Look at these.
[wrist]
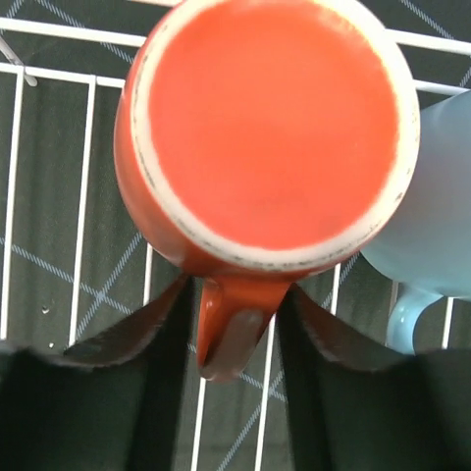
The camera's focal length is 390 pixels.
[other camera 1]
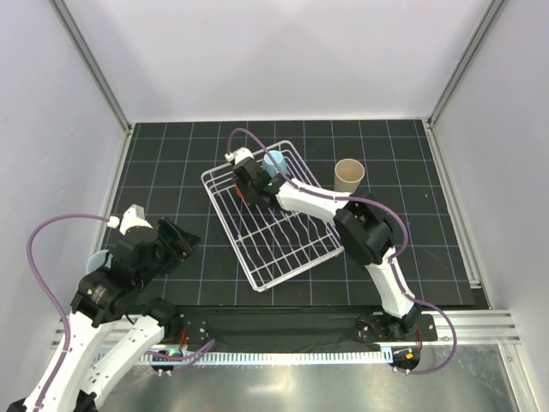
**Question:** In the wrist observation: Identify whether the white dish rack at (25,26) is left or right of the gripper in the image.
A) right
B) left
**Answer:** B)

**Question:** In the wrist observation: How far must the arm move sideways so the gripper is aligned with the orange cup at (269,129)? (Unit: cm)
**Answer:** 0.9 centimetres to the right.

